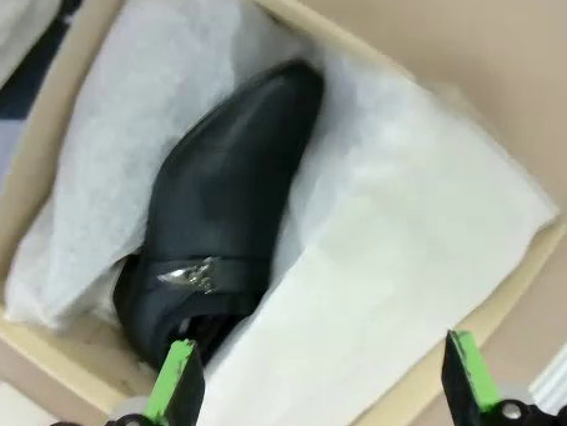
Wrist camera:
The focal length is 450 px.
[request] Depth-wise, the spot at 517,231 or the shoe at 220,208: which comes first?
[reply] shoe at 220,208
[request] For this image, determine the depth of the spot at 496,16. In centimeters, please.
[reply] 34.6
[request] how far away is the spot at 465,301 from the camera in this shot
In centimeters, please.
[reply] 38.4
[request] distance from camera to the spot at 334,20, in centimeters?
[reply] 35.7
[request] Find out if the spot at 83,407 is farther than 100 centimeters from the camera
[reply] no
